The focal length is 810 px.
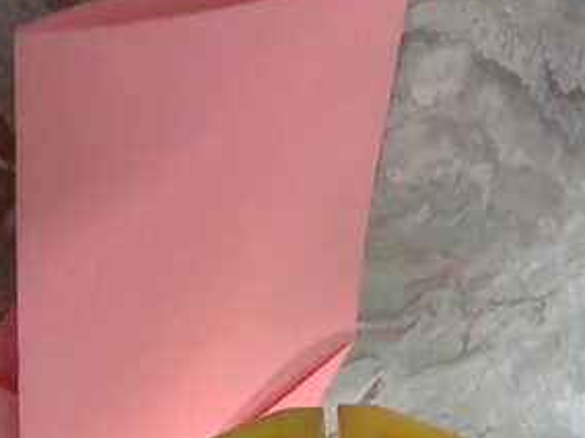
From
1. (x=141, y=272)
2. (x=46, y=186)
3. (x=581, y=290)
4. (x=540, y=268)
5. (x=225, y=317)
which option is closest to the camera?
(x=46, y=186)

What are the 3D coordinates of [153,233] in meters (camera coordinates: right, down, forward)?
(-0.023, 0.002, 0.137)

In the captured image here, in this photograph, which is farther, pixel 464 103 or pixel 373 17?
pixel 464 103

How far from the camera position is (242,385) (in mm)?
174

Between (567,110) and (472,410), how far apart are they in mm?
106

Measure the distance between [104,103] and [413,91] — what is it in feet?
0.306

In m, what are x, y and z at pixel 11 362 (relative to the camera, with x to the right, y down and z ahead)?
(-0.046, 0.023, 0.135)

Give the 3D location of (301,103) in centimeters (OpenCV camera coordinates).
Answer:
(0.2, -2.3, 15.7)

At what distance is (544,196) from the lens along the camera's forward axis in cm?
26.6

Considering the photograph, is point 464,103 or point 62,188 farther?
point 464,103

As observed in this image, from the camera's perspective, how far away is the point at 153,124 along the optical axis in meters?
0.128

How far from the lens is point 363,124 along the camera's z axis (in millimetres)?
178

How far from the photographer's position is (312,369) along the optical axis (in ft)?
0.642

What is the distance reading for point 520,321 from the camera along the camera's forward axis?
284 millimetres

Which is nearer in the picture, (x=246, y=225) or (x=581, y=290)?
(x=246, y=225)

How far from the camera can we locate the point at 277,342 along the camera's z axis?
17.9 cm

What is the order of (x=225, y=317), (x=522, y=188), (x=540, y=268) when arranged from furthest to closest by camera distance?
(x=540, y=268) → (x=522, y=188) → (x=225, y=317)

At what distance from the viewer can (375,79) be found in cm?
17.5

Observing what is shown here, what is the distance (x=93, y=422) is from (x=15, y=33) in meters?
0.067

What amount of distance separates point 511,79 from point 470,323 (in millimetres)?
80

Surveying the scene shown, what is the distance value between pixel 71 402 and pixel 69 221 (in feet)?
0.106

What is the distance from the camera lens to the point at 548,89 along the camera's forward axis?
0.793ft

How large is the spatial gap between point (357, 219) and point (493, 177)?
0.064 metres
